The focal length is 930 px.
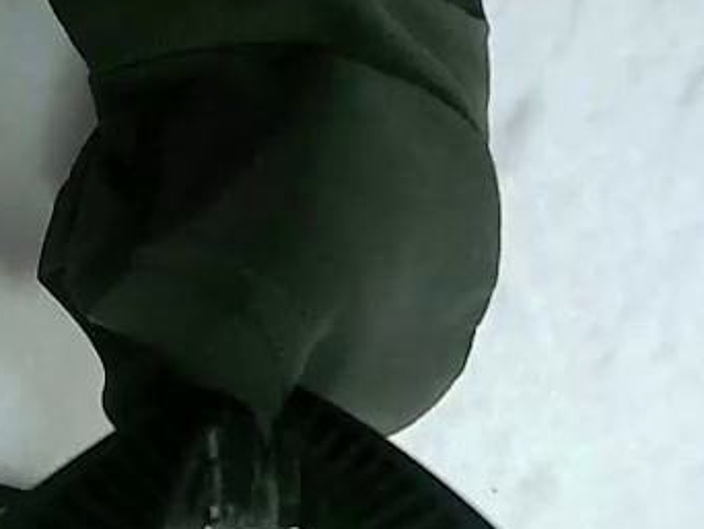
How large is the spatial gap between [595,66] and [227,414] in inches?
5.15

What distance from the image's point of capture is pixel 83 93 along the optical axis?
207 millimetres

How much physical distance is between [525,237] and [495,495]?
7.1cm

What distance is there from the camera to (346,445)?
0.399ft

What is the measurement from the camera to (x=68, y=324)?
0.734ft

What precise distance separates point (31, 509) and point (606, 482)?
18.3 centimetres

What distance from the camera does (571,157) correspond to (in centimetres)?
22.1

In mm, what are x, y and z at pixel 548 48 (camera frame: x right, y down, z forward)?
(44, -49, 213)

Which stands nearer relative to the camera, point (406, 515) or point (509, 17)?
point (406, 515)

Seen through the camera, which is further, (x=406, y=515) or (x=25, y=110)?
(x=25, y=110)

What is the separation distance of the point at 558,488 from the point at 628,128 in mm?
96

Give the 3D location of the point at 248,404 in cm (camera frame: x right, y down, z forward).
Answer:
(-1.5, 2.0, 13.2)

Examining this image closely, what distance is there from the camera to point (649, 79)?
217 millimetres

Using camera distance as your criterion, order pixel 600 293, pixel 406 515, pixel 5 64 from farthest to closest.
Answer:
pixel 600 293 → pixel 5 64 → pixel 406 515

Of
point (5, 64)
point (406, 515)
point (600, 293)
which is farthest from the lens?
point (600, 293)

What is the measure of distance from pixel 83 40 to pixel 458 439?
0.442ft

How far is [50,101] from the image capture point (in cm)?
20.7

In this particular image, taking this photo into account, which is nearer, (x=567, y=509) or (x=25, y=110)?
(x=25, y=110)

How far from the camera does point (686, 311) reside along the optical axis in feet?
0.78

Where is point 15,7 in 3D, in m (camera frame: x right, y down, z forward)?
(-0.073, -0.056, 0.200)

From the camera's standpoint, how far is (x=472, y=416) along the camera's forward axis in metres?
0.24

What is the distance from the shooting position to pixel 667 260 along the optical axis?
232 millimetres
